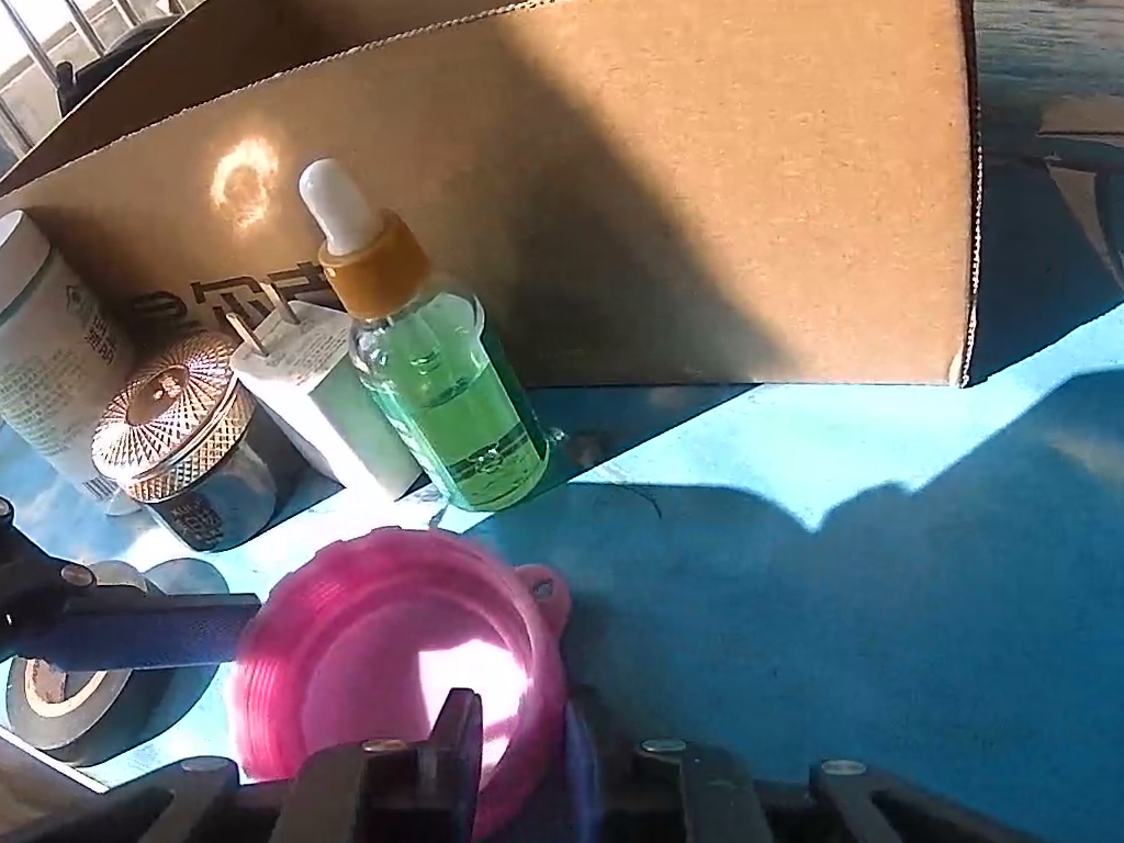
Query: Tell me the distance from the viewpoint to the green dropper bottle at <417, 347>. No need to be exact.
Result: ~17 cm
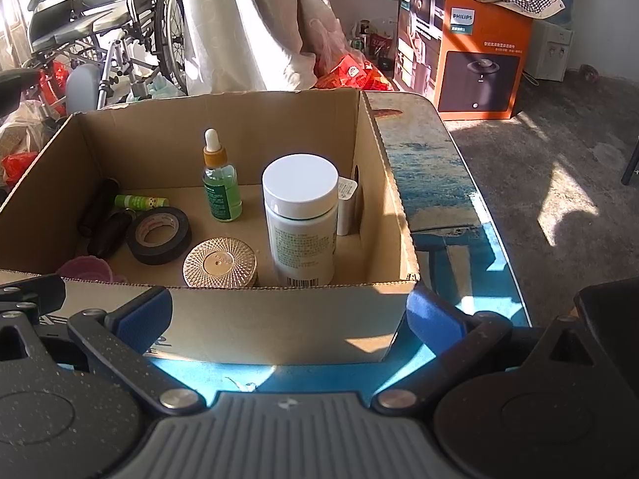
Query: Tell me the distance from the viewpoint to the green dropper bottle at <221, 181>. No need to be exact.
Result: ~34 cm
